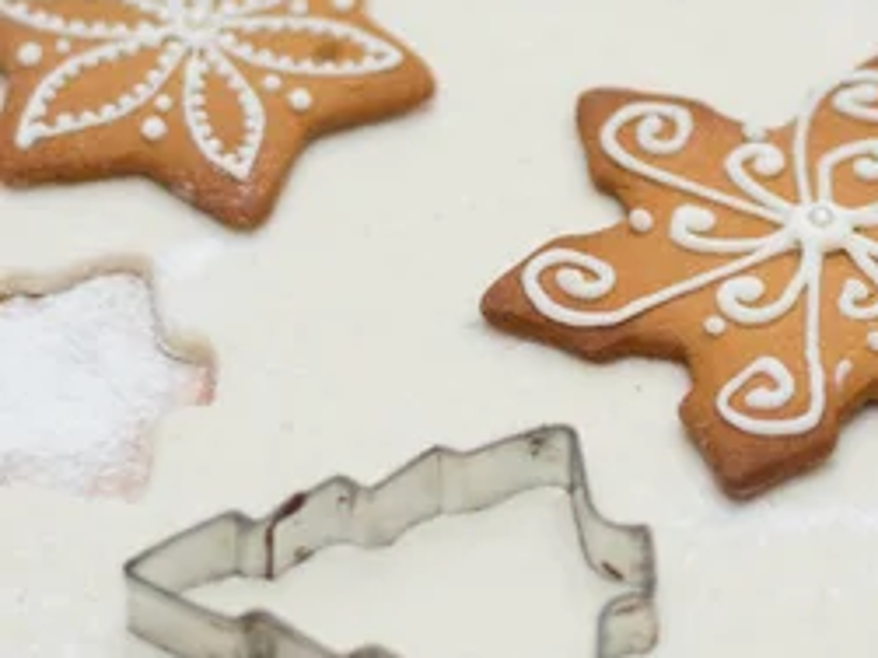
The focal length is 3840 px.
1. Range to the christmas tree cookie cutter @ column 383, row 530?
Approximately 48.3 cm.
